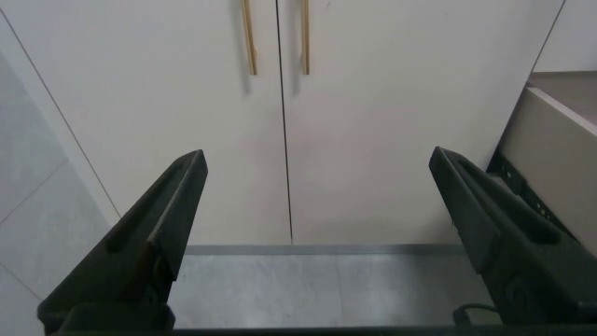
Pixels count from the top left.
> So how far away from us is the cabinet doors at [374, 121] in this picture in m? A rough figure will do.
0.55 m
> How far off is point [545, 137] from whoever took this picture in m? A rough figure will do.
0.49 m
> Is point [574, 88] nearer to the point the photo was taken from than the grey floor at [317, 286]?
Yes
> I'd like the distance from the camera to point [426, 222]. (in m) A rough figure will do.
0.72 m
